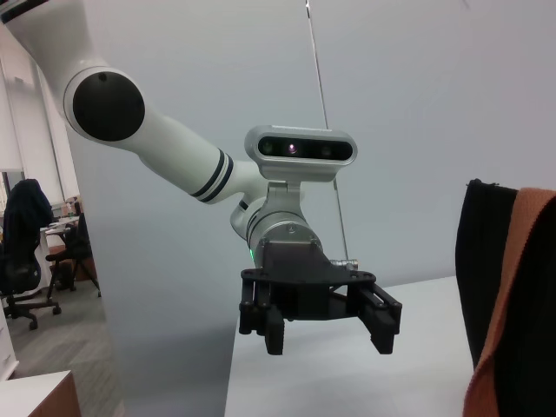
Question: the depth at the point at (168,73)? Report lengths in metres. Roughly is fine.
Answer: The point at (168,73) sits about 0.80 m away.

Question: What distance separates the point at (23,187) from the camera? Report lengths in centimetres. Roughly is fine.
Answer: Its depth is about 387 cm.

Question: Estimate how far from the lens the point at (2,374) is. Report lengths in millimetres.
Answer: I'd say 2735 mm.

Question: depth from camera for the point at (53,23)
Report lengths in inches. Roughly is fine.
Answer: Estimated at 16 in.

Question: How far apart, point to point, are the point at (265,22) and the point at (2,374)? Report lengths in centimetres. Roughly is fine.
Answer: Roughly 266 cm.

